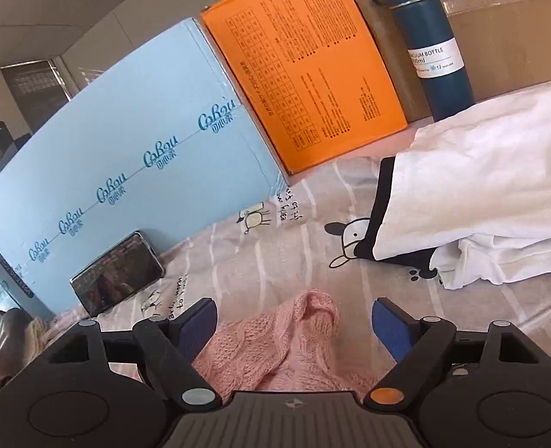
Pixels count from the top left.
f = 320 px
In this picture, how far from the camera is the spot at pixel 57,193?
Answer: Approximately 38.9 cm
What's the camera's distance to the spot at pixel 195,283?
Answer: Approximately 32.2 cm
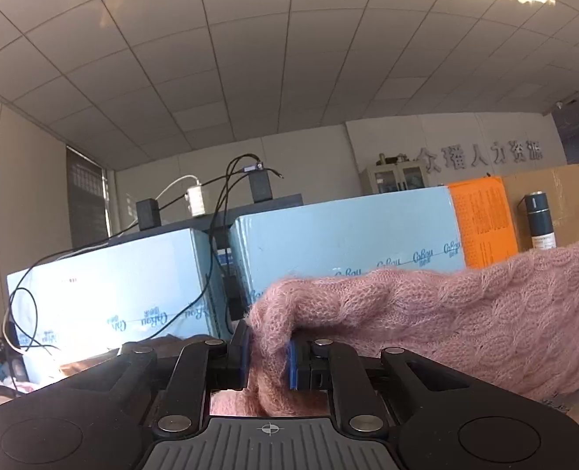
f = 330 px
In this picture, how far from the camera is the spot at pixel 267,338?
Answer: Approximately 11.8 cm
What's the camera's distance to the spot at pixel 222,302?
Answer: Approximately 61.9 cm
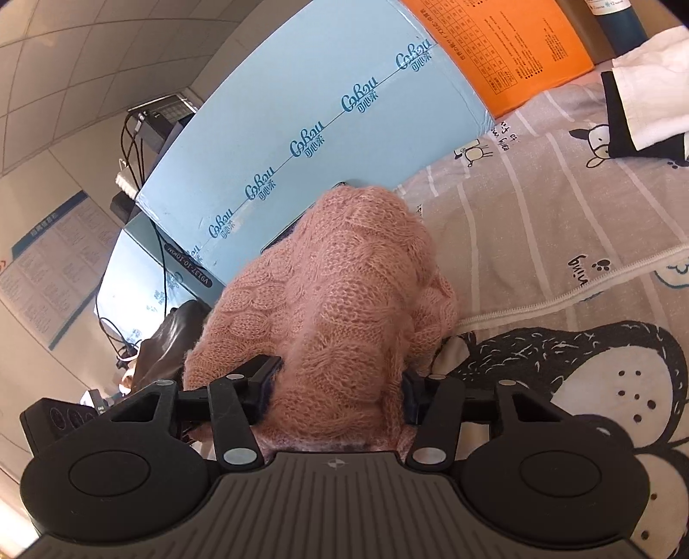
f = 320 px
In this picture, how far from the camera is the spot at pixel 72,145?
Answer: Approximately 208.0 cm
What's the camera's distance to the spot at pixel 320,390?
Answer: Approximately 10.2 cm
